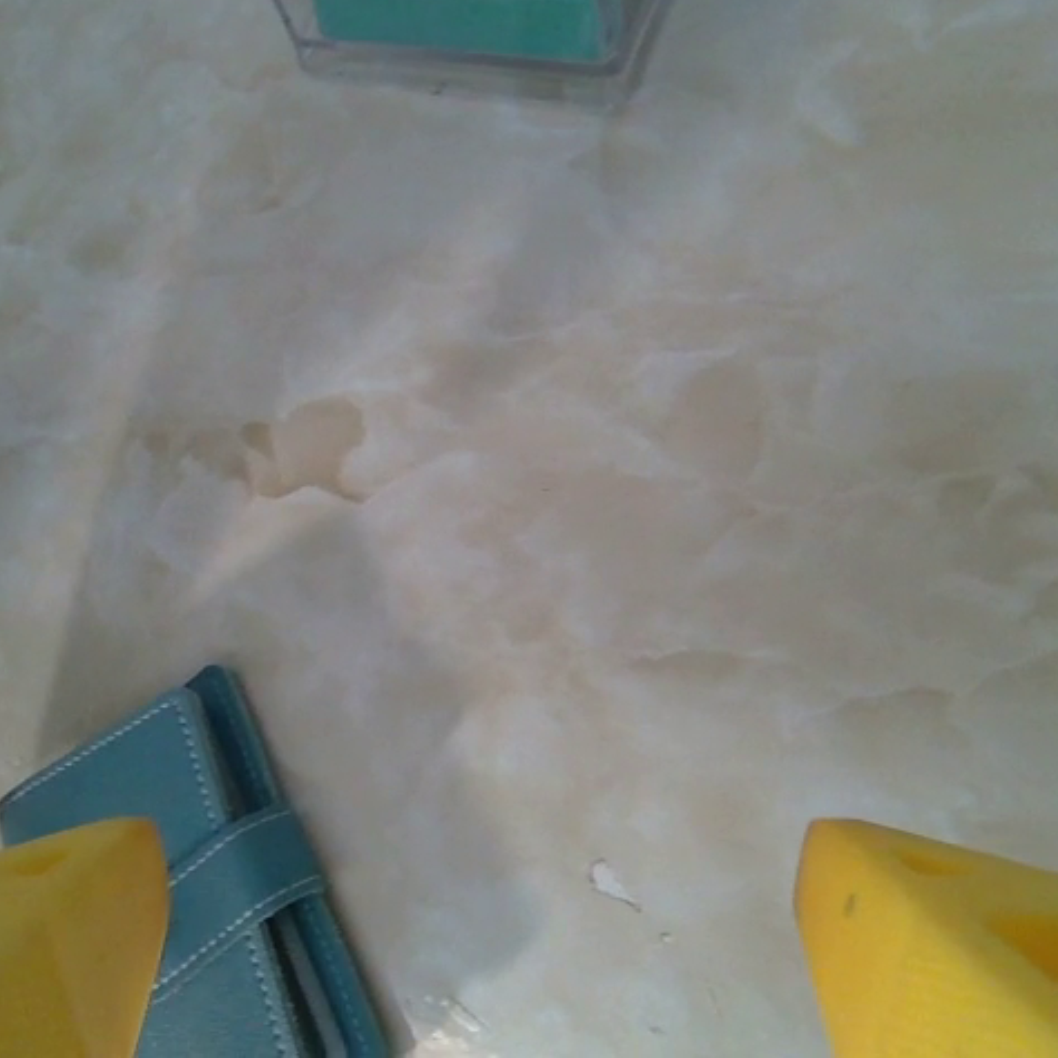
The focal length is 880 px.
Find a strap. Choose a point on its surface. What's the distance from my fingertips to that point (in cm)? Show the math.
Where the fingertips would meet: pixel (484, 863), depth ≈ 9.3 cm
Strap: pixel (251, 869), depth ≈ 19.2 cm
Ahead = object depth - fingertip depth = 19.2 - 9.3 = 9.9 cm
Right of the fingertips ≈ -5.0 cm
Down from the fingertips ≈ 3.9 cm
Distance = √(ahead² + right² + down²) = √(9.9² + (-5.0)² + 3.9²) = 11.8 cm
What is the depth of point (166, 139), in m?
0.276
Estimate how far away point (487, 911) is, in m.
0.187
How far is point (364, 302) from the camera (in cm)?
23.0
